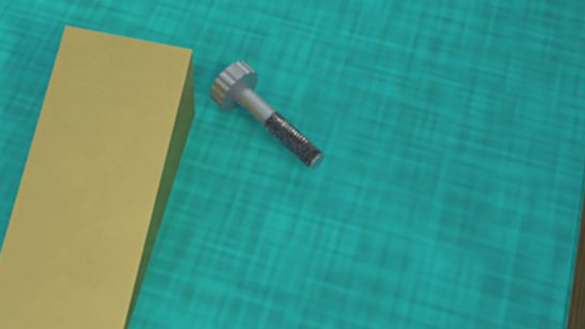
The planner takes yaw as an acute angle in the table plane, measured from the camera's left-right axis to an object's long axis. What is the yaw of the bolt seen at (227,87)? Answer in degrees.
about 46°
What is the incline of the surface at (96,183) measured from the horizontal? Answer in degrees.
about 19°
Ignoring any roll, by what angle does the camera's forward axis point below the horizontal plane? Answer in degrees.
about 59°
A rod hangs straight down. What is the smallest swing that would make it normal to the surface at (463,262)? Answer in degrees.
about 0°
